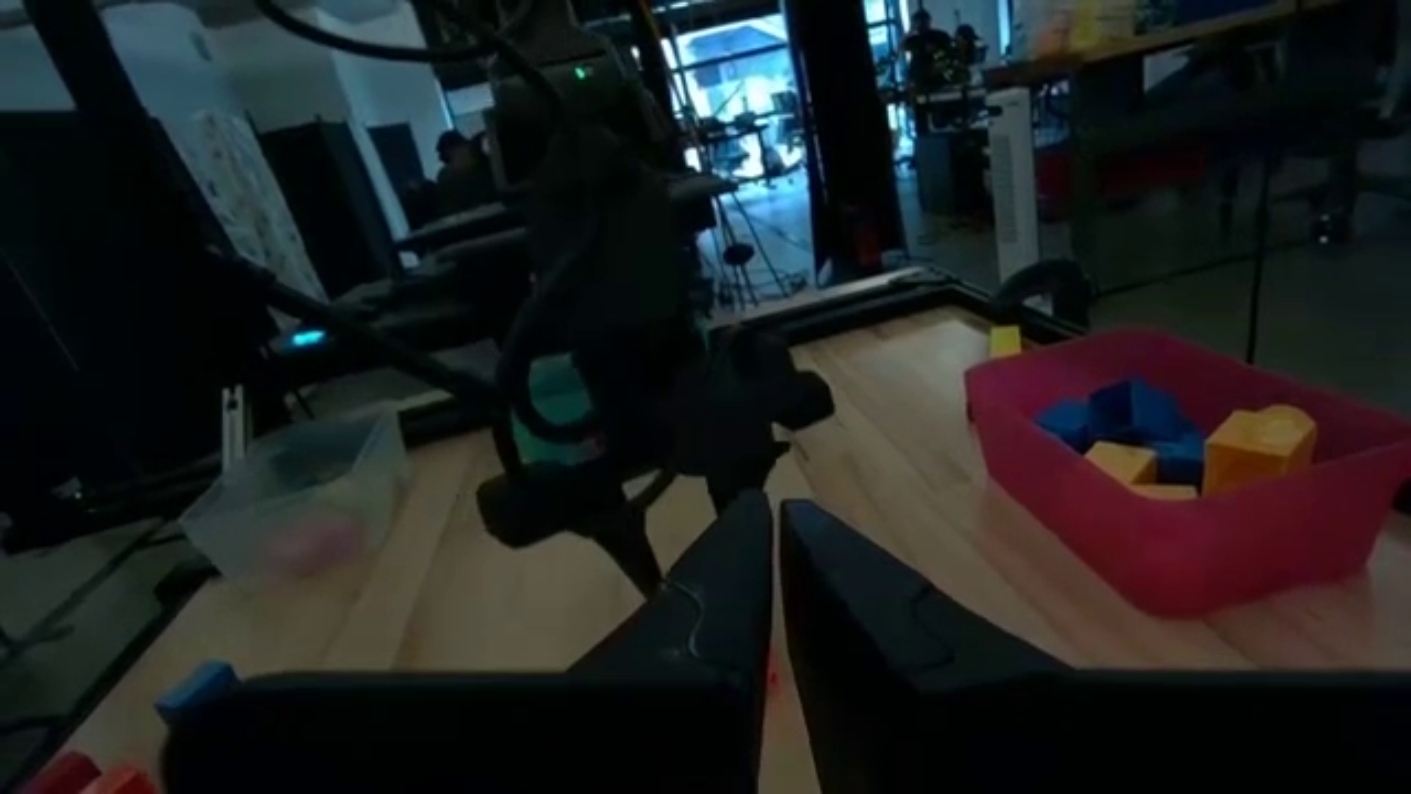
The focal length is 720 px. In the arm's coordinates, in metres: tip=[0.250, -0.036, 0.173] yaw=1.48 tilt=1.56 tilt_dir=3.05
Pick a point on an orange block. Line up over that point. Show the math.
Orange block: at (1262, 442)
Spot straight below the gripper: below the picture
Gap right in the picture ≈ 0.209 m
Gap up in the picture ≈ 0.192 m
Picture right, in the arm's axes = (cos(yaw), sin(yaw)) = (cos(1.48), sin(1.48)) = (0.091, 0.996)
Picture up, in the arm's axes = (-sin(yaw), cos(yaw)) = (-0.996, 0.091)
Move = gap right · picture right + gap up · picture up = 0.209 · (0.091, 0.996) + 0.192 · (-0.996, 0.091) = (-0.172, 0.226) m
Goal = tip + move = (0.250, -0.036) + (-0.172, 0.226) = (0.078, 0.190) m
Length of the move = √((-0.172)² + 0.226²) = 0.284 m
Lined up to begin with (within 0.02 m)? 0.284 ≥ 0.02, so no
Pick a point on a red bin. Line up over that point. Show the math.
Red bin: at (1207, 552)
Spot straight below the gripper: below the picture
Gap right in the picture ≈ 0.165 m
Gap up in the picture ≈ 0.159 m
Picture right, in the arm's axes = (cos(yaw), sin(yaw)) = (cos(1.48), sin(1.48)) = (0.091, 0.996)
Picture up, in the arm's axes = (-sin(yaw), cos(yaw)) = (-0.996, 0.091)
Move = gap right · picture right + gap up · picture up = 0.165 · (0.091, 0.996) + 0.159 · (-0.996, 0.091) = (-0.143, 0.179) m
Goal = tip + move = (0.250, -0.036) + (-0.143, 0.179) = (0.107, 0.143) m
Length of the move = √((-0.143)² + 0.179²) = 0.229 m
Lined up to begin with (within 0.02 m)? 0.229 ≥ 0.02, so no
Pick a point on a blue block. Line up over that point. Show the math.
Blue block: at (1070, 411)
Spot straight below the gripper: below the picture
Gap right in the picture ≈ 0.181 m
Gap up in the picture ≈ 0.317 m
Picture right, in the arm's axes = (cos(yaw), sin(yaw)) = (cos(1.48), sin(1.48)) = (0.091, 0.996)
Picture up, in the arm's axes = (-sin(yaw), cos(yaw)) = (-0.996, 0.091)
Move = gap right · picture right + gap up · picture up = 0.181 · (0.091, 0.996) + 0.317 · (-0.996, 0.091) = (-0.299, 0.209) m
Goal = tip + move = (0.250, -0.036) + (-0.299, 0.209) = (-0.049, 0.173) m
Length of the move = √((-0.299)² + 0.209²) = 0.365 m
Lined up to begin with (within 0.02 m)? 0.365 ≥ 0.02, so no
